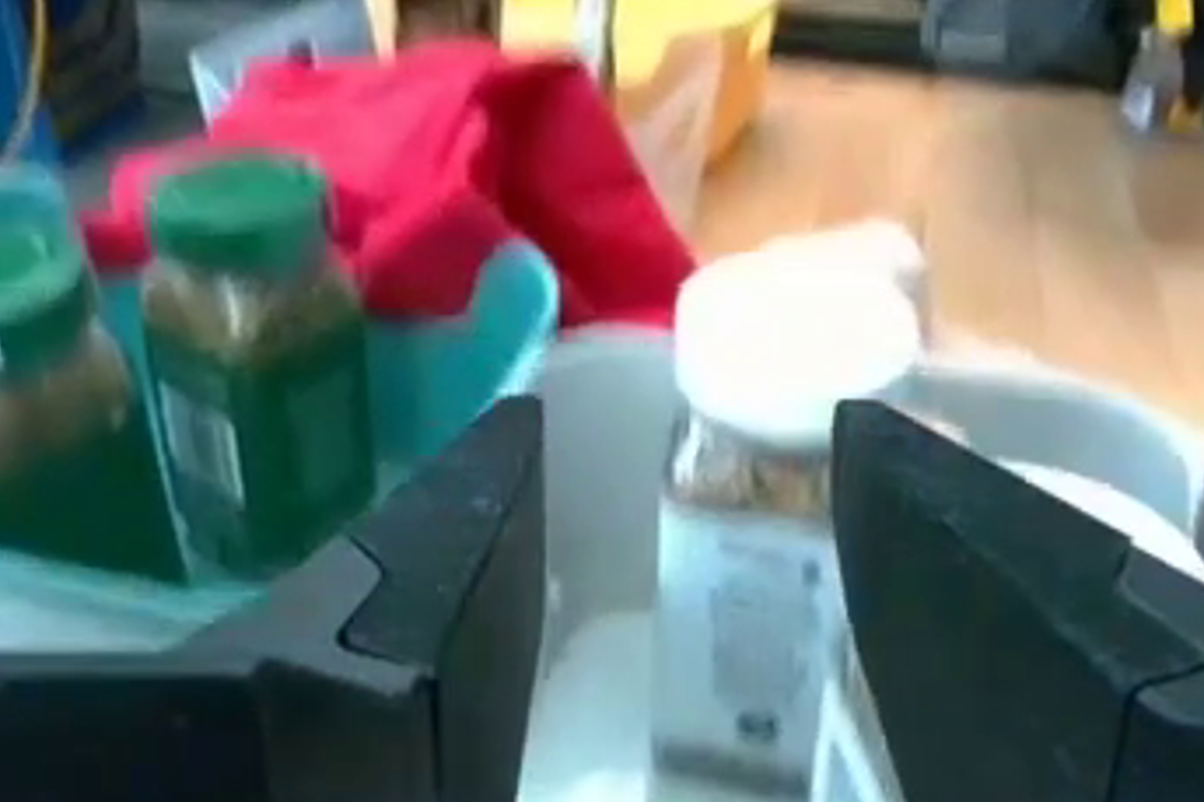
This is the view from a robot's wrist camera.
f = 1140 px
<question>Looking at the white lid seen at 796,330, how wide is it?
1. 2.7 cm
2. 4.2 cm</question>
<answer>2</answer>
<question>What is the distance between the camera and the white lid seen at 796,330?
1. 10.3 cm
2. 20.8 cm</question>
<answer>2</answer>
